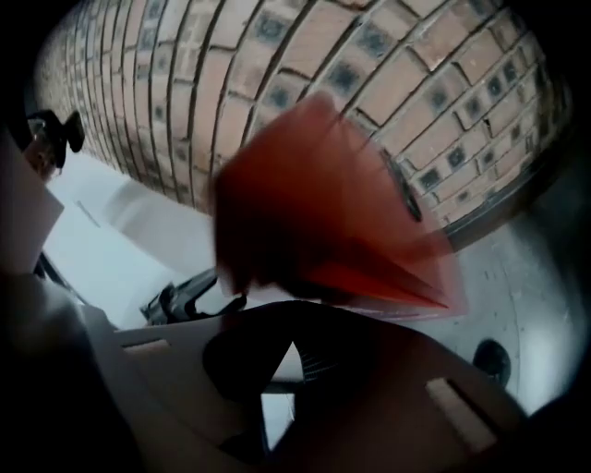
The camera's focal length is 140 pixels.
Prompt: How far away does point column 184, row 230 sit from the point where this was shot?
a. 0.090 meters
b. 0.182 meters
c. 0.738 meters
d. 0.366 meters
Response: d. 0.366 meters

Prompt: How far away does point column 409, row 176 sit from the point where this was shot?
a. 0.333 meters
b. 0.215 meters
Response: b. 0.215 meters

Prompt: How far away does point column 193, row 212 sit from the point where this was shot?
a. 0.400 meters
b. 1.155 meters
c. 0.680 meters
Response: a. 0.400 meters

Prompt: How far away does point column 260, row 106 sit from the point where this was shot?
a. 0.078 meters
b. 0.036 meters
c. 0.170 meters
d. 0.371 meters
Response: c. 0.170 meters

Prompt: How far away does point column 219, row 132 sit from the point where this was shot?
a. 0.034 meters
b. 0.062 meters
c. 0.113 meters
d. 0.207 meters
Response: d. 0.207 meters

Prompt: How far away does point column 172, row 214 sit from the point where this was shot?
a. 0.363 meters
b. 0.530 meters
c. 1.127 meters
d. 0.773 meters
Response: a. 0.363 meters

